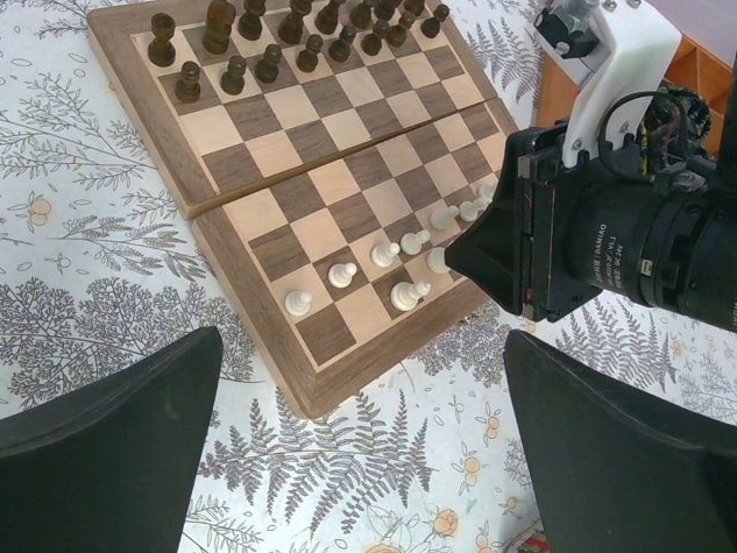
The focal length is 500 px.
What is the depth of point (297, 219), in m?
0.33
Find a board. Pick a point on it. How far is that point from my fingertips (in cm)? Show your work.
Where the fingertips would meet: pixel (365, 342), depth ≈ 14.9 cm
Board: pixel (310, 224), depth ≈ 33.5 cm
Ahead = object depth − fingertip depth = 33.5 − 14.9 = 18.6 cm
Right of the fingertips ≈ -4.0 cm
Down from the fingertips ≈ -5.5 cm
Straight-line distance = √(ahead² + right² + down²) = √(18.6² + (-4.0)² + (-5.5)²) = 19.8 cm
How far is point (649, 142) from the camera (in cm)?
46.6
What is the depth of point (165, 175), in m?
0.31
